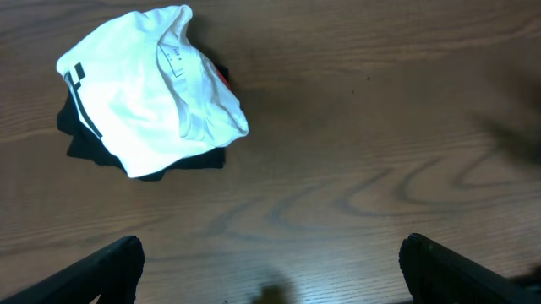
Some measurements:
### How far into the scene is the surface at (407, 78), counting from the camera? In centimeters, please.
48.2 centimeters

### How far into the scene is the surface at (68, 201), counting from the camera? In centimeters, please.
45.4 centimeters

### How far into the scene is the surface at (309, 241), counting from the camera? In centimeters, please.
43.2 centimeters

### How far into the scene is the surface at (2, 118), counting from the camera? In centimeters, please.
48.6 centimeters

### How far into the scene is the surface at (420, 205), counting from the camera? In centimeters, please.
43.8 centimeters

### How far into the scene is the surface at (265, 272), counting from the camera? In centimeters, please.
42.5 centimeters

